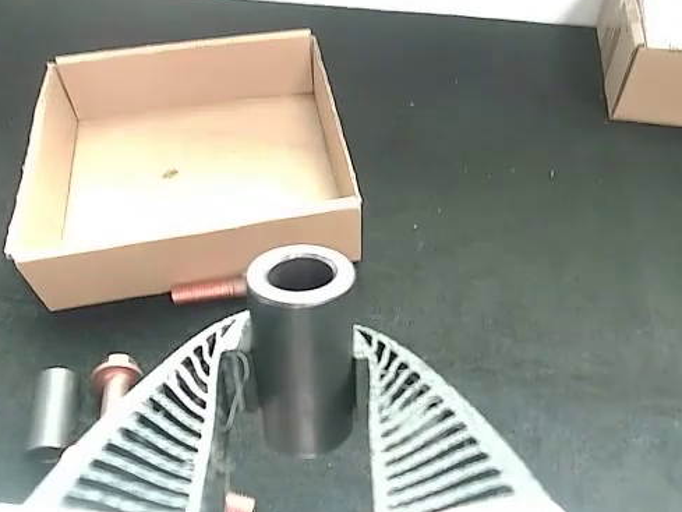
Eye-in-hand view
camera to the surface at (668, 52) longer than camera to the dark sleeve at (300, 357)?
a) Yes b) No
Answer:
a) Yes
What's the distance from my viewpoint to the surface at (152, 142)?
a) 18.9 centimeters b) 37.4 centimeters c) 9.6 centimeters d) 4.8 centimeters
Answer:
b) 37.4 centimeters
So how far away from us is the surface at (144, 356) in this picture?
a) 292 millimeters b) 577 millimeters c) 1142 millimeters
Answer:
a) 292 millimeters
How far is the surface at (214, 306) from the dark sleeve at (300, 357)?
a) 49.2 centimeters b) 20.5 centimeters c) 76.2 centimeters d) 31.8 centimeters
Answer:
b) 20.5 centimeters
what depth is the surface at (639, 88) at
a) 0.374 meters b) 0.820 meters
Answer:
a) 0.374 meters
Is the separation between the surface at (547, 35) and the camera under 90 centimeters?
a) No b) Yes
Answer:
b) Yes
